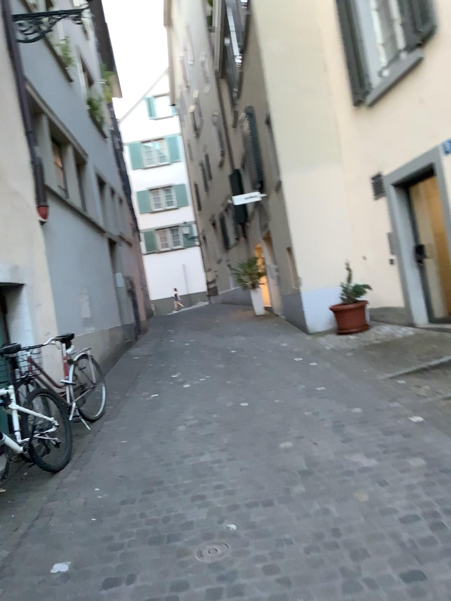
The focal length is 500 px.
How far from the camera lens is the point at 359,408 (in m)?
4.12

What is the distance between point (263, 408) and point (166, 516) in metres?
1.88

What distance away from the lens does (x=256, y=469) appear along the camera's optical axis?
3273 millimetres

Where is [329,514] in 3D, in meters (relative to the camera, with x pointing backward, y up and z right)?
(-2.59, -1.14, 0.54)

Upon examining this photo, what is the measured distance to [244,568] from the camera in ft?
7.43

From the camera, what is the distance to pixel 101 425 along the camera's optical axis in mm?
4891

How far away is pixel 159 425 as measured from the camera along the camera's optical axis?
181 inches

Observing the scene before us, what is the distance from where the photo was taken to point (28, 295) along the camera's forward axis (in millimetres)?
4723

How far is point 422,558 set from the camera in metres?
2.13

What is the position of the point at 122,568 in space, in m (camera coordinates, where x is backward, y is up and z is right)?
(-2.40, -1.32, -0.49)

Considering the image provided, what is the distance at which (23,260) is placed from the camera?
4.68 meters

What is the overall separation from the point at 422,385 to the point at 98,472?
9.39 feet

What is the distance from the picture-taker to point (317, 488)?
2885 millimetres

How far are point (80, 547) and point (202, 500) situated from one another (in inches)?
28.2

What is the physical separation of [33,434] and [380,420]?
258 centimetres

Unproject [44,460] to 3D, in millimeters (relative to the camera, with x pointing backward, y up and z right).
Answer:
(-3768, -1253, -1354)
